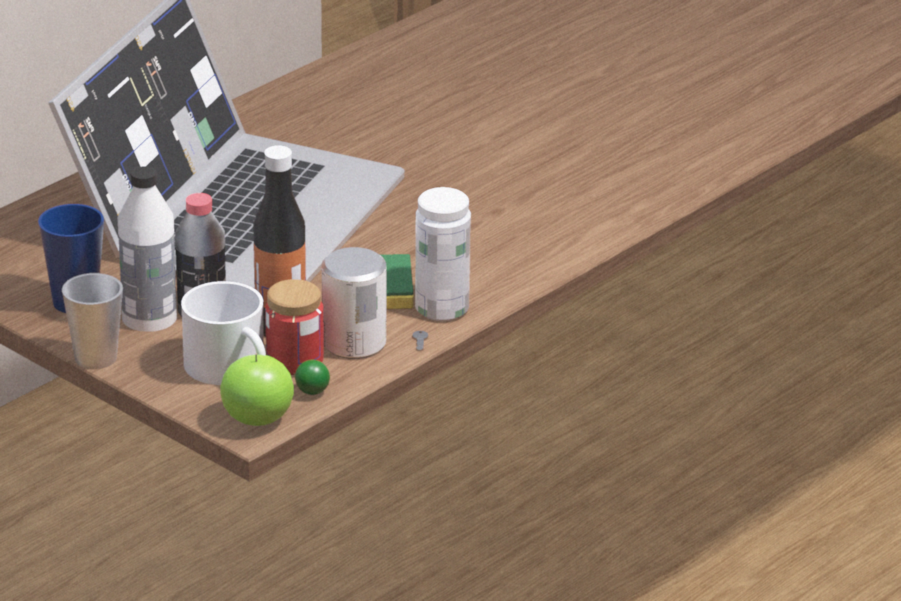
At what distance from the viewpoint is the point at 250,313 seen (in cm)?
394.0

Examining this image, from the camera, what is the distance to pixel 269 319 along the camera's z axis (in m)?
3.891

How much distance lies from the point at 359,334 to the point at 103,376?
0.971ft

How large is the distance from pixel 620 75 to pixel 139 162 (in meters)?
0.729

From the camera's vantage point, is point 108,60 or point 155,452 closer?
point 108,60

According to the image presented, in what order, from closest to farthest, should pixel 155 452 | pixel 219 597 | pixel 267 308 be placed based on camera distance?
pixel 267 308
pixel 219 597
pixel 155 452

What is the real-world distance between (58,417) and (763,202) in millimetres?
1347

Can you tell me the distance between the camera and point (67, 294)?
153.90 inches

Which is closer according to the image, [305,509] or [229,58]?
[305,509]

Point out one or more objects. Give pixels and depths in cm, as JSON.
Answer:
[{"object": "laptop", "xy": [200, 144], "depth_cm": 429.8}, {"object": "jar", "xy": [443, 254], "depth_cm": 397.0}]

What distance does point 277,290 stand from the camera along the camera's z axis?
3.897m

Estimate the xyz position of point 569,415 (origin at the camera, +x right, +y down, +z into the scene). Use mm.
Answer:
(186, 179, 5351)

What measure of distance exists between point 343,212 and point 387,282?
0.196m

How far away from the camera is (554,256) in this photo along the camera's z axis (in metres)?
4.155

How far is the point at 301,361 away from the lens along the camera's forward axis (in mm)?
3905

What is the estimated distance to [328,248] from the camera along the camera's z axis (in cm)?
414.1

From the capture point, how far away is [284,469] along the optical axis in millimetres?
5213

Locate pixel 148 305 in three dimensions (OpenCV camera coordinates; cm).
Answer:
(-34.9, 0.5, 397.8)
